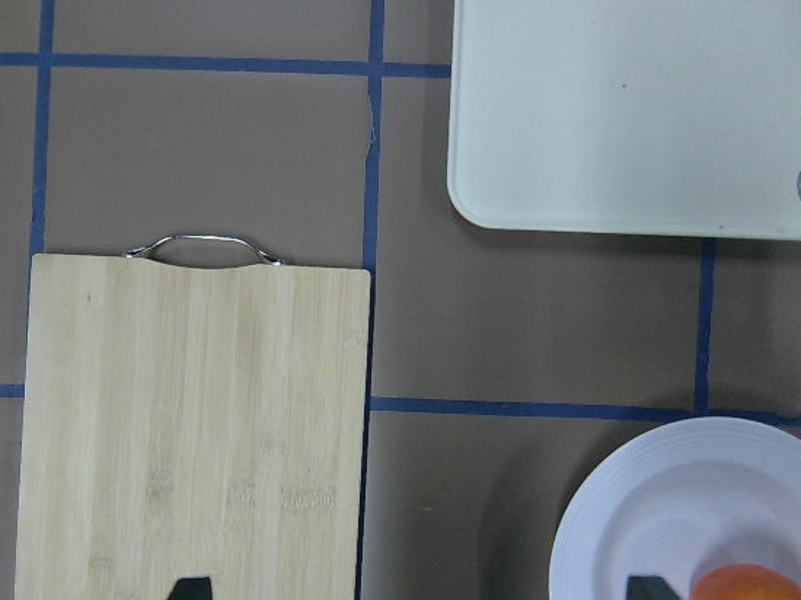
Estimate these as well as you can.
**Question:** Forward distance along the approach axis, fingertips to the white round plate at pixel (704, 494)? No need to be exact.
**Answer:** 303 mm.

**Question:** left/right distance from the fingertips to the white round plate
No need to be exact.
**Answer:** 227 mm right.

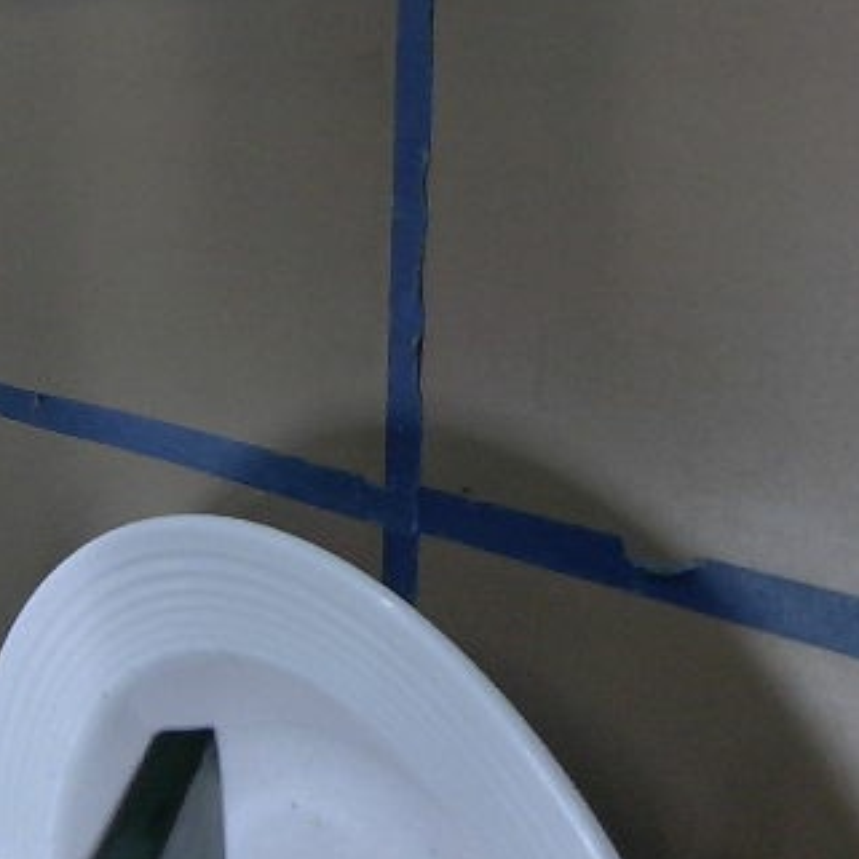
**Question:** Forward distance along the approach axis, fingertips to the plate at pixel (400, 814)? No need to be exact.
**Answer:** 81 mm.

**Question:** left/right distance from the fingertips to the plate at pixel (400, 814)
No need to be exact.
**Answer:** 26 mm left.

